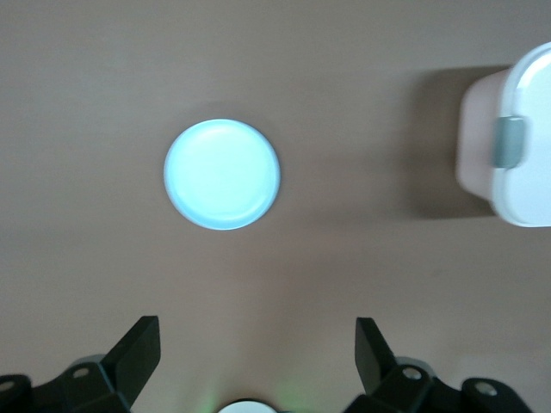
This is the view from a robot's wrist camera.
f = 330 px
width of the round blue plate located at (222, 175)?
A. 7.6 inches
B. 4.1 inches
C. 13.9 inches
A.
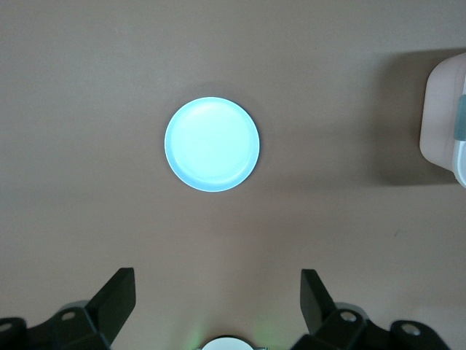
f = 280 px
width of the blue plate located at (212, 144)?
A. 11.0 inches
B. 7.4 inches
B.
